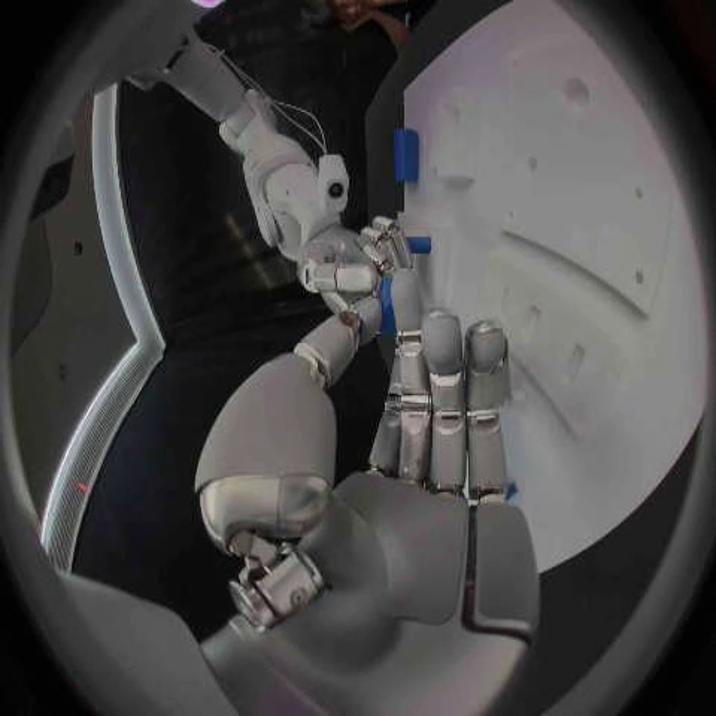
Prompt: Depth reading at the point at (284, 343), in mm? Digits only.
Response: 1387

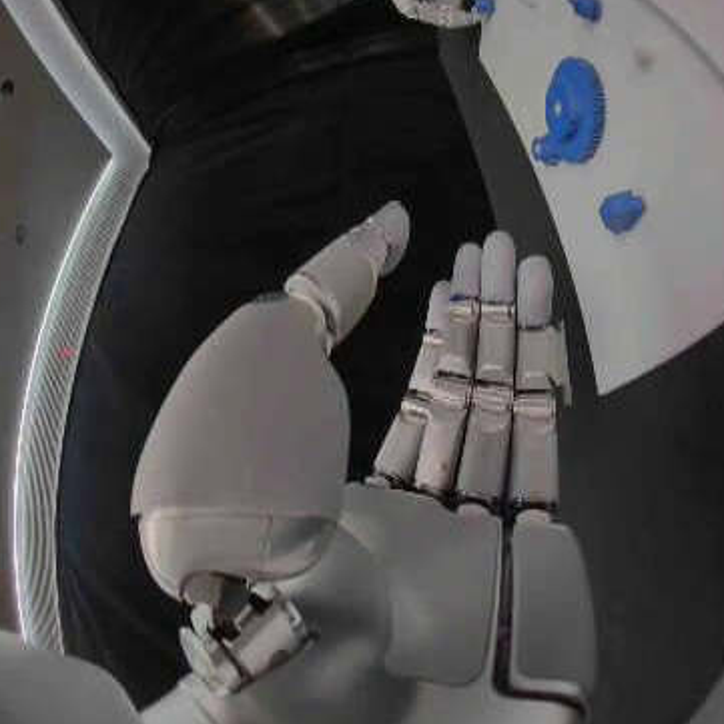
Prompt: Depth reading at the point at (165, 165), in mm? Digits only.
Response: 1322

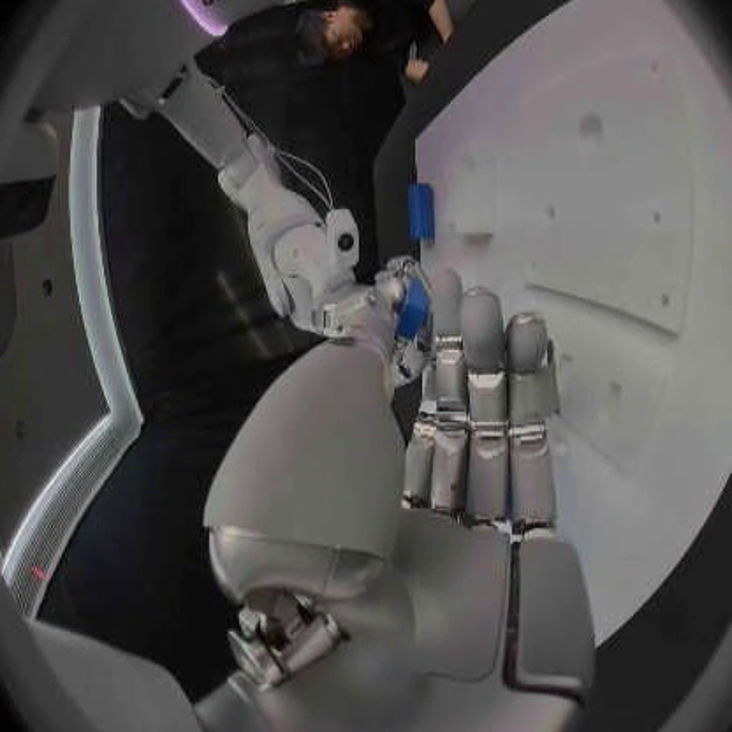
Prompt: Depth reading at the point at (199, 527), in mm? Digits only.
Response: 823

